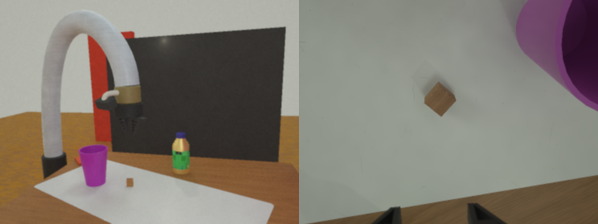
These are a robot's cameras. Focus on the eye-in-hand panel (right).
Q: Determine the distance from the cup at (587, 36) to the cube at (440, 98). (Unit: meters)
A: 0.128 m
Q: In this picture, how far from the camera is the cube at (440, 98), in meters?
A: 0.225 m
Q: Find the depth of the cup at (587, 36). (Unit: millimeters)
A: 228 mm
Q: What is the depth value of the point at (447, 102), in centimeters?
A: 22.7 cm
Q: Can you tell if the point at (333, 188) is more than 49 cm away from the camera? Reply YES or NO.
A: NO
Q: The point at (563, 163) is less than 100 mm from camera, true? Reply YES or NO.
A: NO
